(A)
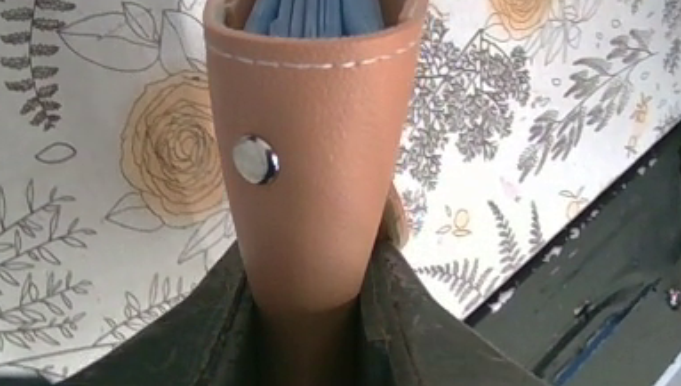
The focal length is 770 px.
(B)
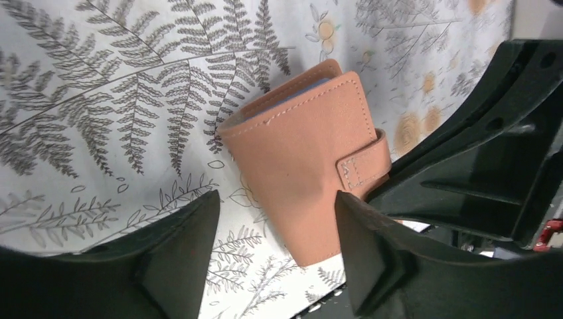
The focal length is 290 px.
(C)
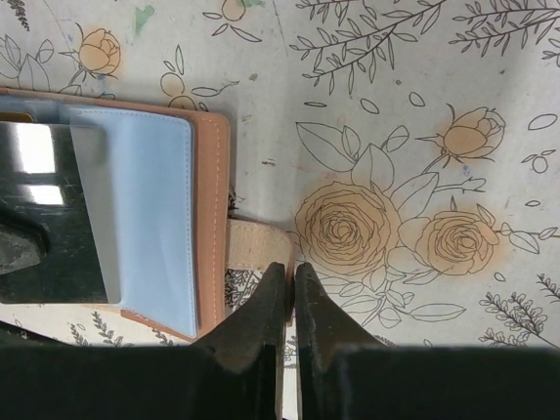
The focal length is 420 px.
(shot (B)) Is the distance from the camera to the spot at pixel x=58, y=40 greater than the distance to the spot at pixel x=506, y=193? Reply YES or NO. NO
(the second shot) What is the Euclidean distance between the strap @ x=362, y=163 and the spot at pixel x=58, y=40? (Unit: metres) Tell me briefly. About 0.148 metres, straight-line.
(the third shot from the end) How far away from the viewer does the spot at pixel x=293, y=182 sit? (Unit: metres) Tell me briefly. Around 0.095 metres.
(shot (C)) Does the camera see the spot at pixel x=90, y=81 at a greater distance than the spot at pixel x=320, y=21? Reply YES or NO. YES
